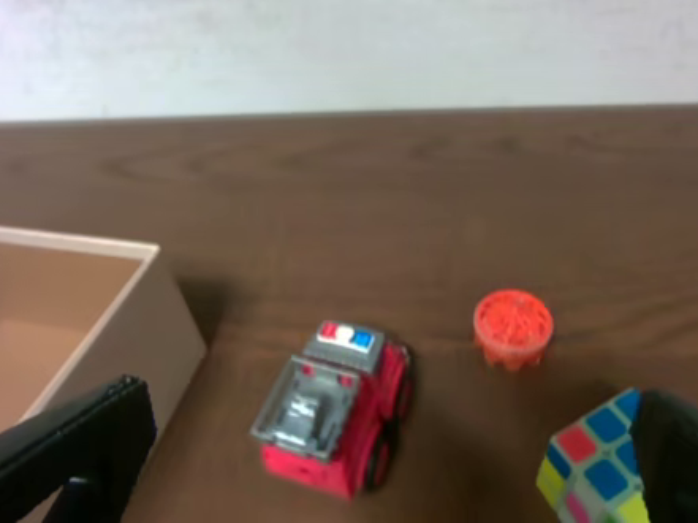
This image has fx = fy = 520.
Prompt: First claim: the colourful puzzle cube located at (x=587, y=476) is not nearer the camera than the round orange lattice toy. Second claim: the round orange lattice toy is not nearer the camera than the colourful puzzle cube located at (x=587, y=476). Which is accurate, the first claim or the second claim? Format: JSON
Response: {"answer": "the second claim"}

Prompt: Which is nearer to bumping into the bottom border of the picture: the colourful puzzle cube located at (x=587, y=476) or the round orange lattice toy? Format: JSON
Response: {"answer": "the colourful puzzle cube"}

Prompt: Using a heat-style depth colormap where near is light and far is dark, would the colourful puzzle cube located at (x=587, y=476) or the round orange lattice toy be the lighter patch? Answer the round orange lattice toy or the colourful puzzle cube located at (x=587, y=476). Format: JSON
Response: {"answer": "the colourful puzzle cube"}

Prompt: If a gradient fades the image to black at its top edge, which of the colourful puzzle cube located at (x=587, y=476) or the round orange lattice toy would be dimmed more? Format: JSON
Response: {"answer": "the round orange lattice toy"}

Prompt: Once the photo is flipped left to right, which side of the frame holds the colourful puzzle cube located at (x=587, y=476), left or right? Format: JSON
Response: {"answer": "left"}

